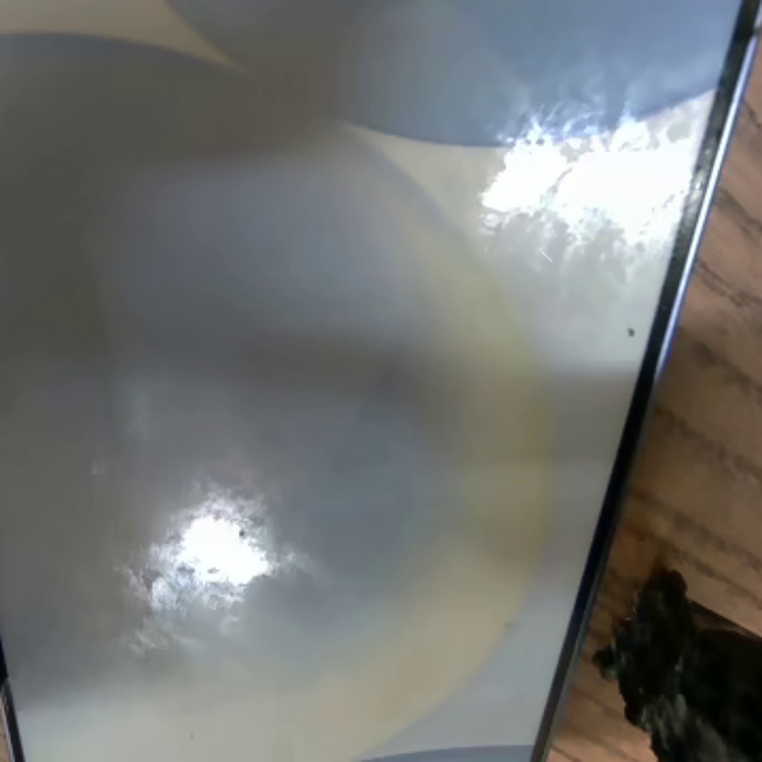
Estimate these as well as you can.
(1) How far off is the slim rectangular smartphone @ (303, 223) from whoever took this picture?
Solution: 2.8 in.
(2) What left-right and up-down translation of the end effector aligns it with the slim rectangular smartphone, leaving depth alone?
Solution: 0.0 in left; 2.2 in up.
